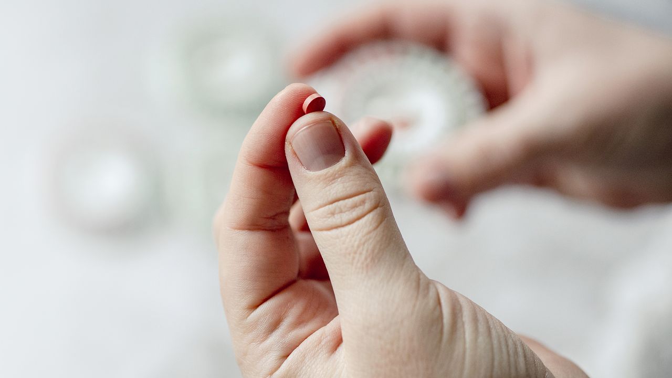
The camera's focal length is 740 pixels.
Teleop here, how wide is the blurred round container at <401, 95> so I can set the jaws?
2.8 inches
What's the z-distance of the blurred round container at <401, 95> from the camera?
11.7 inches
